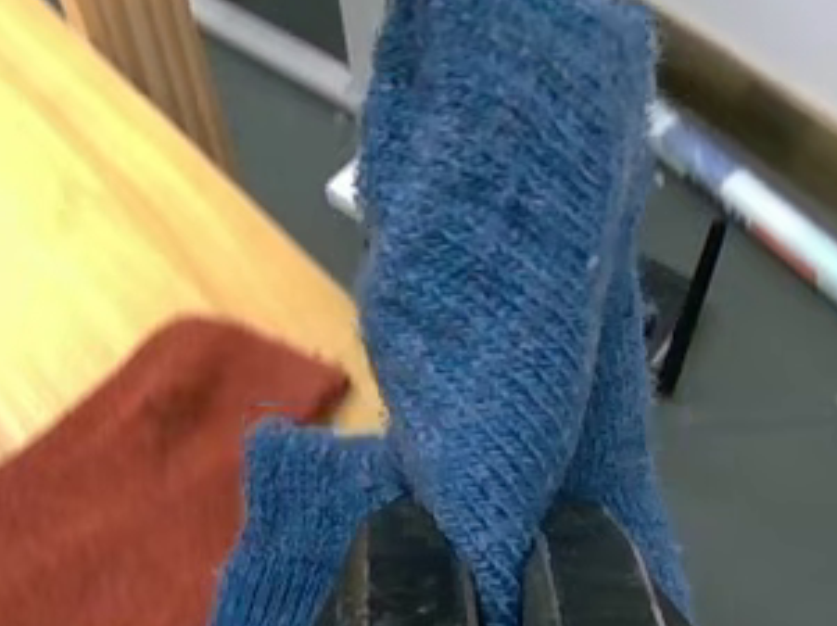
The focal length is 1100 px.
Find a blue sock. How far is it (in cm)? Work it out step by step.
Position in the image: (510, 70)
Opposite edges: (358, 293), (595, 344)
Size in the image = √((595 - 358)² + (344 - 293)²) = 242 px
Real size ≈ 2.2 cm
Depth = focal length × real size / size in the image = 1100 × 2.2 / 242 = 10.0 cm
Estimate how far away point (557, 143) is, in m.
0.095
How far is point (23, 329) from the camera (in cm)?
32.9
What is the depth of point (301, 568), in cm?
11.3
